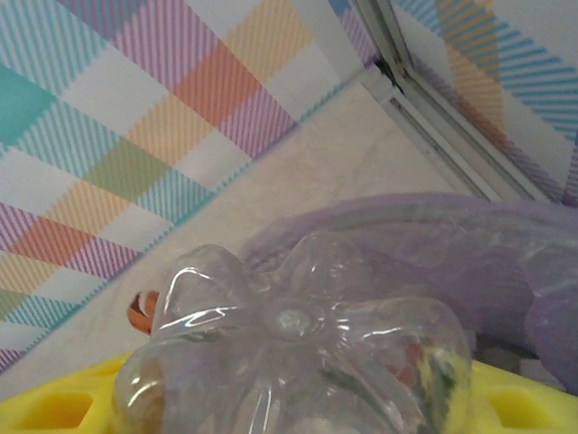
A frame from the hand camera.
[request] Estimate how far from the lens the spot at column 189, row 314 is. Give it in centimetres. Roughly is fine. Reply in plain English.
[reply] About 8 cm from the camera.
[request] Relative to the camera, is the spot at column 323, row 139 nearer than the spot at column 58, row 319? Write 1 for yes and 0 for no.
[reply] 1
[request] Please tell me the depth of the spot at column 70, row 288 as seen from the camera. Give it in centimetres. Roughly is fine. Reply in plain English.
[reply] Roughly 68 cm from the viewpoint.
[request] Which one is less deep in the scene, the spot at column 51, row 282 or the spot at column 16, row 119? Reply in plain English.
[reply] The nearer one is the spot at column 16, row 119.
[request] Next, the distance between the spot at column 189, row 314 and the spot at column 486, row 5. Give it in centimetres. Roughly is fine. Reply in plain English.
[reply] My estimate is 33 cm.
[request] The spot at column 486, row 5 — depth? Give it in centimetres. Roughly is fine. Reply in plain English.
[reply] Depth: 30 cm.
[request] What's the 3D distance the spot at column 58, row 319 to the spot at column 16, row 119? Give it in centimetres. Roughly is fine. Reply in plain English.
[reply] Roughly 45 cm in a straight line.
